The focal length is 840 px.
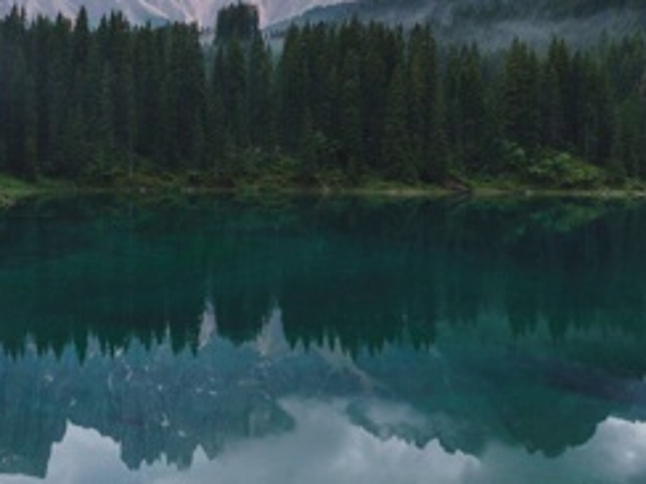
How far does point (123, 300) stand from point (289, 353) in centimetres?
1456

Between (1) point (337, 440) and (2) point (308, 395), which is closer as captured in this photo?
(1) point (337, 440)

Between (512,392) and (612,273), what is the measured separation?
33223mm

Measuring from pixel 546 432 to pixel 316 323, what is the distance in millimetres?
18562

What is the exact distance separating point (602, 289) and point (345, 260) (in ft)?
64.4

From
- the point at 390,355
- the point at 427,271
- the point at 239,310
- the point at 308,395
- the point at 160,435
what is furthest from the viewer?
the point at 427,271

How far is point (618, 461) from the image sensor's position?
95.4ft

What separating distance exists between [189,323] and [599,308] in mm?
24169

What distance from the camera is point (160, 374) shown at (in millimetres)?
37673

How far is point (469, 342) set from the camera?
45500mm

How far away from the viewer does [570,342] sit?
45849 mm

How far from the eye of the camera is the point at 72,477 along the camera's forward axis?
81.1 ft

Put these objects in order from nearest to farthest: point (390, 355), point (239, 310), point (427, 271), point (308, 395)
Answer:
1. point (308, 395)
2. point (390, 355)
3. point (239, 310)
4. point (427, 271)

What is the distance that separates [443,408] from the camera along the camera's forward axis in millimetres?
34127

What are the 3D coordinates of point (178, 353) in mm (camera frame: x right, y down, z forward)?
(-7197, 5548, 41656)

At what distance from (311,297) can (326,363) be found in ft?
50.8

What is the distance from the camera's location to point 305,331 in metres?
46.7

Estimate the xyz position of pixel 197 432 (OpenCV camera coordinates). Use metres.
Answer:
(-4.52, 6.75, 30.08)

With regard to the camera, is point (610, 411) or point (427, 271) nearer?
point (610, 411)

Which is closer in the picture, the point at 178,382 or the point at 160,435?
the point at 160,435

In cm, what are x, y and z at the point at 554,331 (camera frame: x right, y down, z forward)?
(1156, 459, 4817)

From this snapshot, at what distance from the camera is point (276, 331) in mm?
46982

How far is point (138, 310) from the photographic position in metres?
49.8
